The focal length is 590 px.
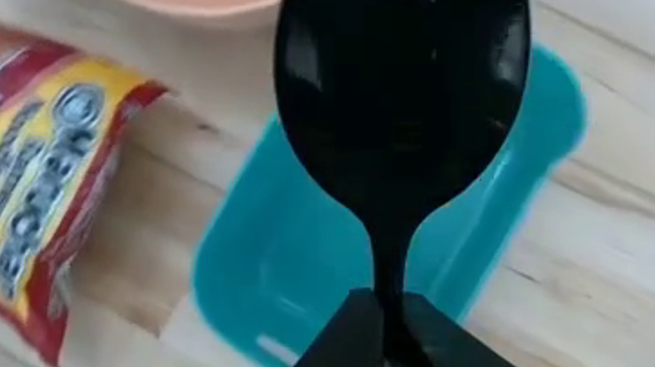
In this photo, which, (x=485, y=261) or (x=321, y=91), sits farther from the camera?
(x=485, y=261)

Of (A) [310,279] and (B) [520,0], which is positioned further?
(A) [310,279]

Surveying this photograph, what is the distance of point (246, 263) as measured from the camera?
0.262 meters

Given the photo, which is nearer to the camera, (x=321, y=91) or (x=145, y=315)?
(x=321, y=91)

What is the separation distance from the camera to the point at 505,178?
26.1cm

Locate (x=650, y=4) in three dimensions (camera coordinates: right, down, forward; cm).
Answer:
(15.1, -8.3, 27.5)

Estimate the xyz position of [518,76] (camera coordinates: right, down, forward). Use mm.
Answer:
(31, -17, 95)

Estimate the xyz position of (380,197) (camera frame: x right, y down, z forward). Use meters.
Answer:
(0.009, 0.003, 0.099)

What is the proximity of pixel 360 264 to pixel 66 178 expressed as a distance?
0.436 feet

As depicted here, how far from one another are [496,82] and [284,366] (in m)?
0.211

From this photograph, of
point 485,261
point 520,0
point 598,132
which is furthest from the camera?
point 598,132

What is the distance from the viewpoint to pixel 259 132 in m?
0.289

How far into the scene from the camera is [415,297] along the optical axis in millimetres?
101

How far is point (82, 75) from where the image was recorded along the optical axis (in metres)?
0.253

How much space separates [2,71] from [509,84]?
0.234 meters

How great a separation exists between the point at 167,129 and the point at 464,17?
225 millimetres

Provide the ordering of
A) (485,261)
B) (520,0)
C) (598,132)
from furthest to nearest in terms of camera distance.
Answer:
(598,132) > (485,261) > (520,0)

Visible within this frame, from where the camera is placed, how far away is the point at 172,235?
288 millimetres

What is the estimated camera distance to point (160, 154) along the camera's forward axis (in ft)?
0.963

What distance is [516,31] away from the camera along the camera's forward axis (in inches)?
3.71

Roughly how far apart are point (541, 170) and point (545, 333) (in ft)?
0.262

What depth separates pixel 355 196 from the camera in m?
0.099

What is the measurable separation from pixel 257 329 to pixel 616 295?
6.51 inches
